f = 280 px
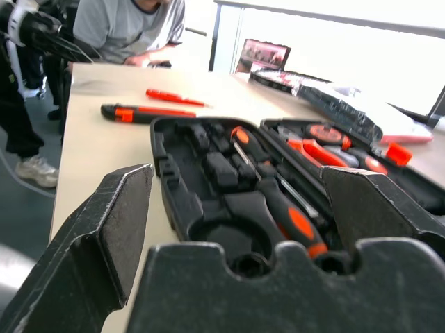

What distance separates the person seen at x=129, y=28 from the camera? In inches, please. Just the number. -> 39.0
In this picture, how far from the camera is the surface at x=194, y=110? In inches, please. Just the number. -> 19.4
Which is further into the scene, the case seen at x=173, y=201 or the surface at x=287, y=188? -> surface at x=287, y=188
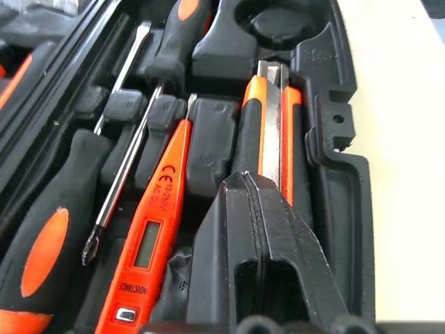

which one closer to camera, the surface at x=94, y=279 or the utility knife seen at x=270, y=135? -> surface at x=94, y=279
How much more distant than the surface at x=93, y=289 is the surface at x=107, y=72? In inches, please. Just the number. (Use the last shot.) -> 2.1
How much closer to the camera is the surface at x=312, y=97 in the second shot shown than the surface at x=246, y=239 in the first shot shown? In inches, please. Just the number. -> 2.8
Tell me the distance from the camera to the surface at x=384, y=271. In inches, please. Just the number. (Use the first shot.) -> 1.8
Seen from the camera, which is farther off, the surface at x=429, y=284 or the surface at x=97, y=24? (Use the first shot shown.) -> surface at x=97, y=24
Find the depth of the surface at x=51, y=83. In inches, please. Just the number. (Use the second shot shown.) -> 5.3
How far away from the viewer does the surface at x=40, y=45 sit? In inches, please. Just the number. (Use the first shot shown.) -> 17.4
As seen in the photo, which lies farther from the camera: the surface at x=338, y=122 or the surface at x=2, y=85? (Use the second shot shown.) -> surface at x=2, y=85
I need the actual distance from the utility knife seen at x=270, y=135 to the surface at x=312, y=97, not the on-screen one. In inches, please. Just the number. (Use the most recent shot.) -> 1.2
